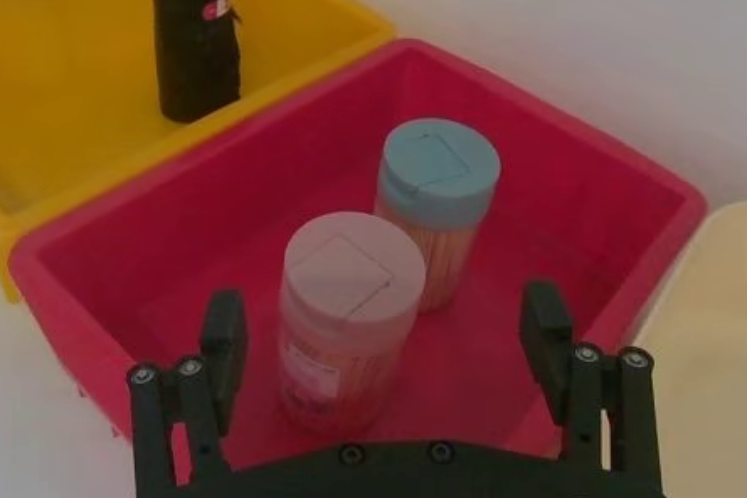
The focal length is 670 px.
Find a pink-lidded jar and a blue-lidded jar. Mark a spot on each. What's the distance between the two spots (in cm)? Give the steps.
Pink-lidded jar: pixel (354, 268), depth ≈ 22.7 cm
Blue-lidded jar: pixel (439, 172), depth ≈ 26.8 cm
Offset in the image plane ≈ 4.7 cm
Depth offset = 26.8 − 22.7 = 4.1 cm
Straight-line distance = √(offset in the image plane² + depth offset²) = √(4.7² + 4.1²) = 6.2 cm
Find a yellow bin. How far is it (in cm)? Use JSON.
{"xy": [9, 95], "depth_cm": 41.4}
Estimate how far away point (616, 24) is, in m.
0.352
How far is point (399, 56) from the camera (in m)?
0.375
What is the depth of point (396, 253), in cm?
23.4
